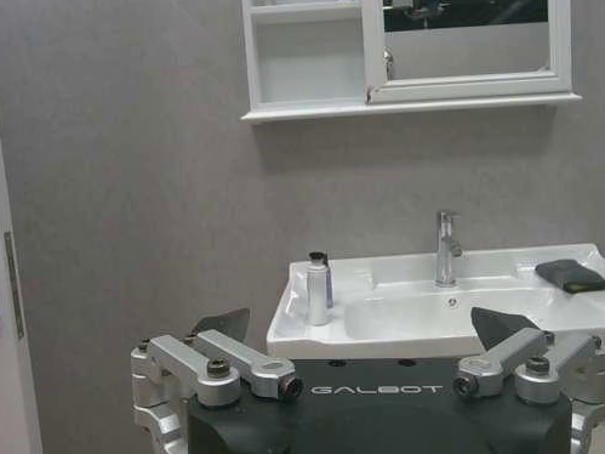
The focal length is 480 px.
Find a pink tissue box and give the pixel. No pink tissue box in view.
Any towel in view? Yes.
